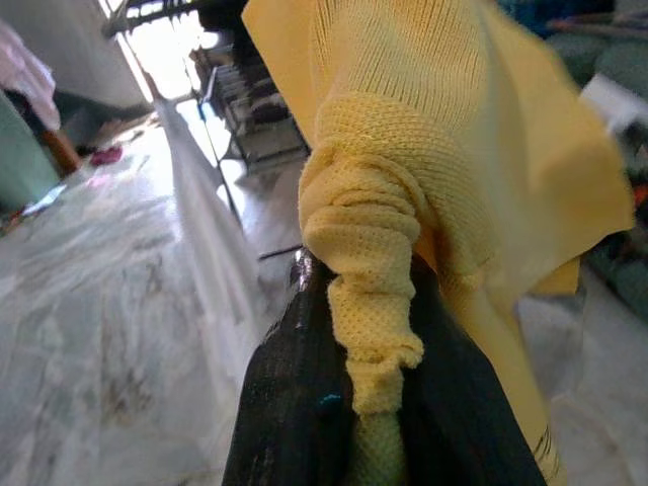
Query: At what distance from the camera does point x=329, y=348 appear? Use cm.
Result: Roughly 6.0cm.
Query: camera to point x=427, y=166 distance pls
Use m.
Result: Close to 0.070m.
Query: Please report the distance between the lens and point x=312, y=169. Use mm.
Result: Roughly 74mm.
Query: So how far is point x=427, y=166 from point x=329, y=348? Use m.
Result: Looks like 0.035m.
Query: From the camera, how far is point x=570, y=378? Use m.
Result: 0.918m, roughly.
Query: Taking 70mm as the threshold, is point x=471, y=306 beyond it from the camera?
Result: yes
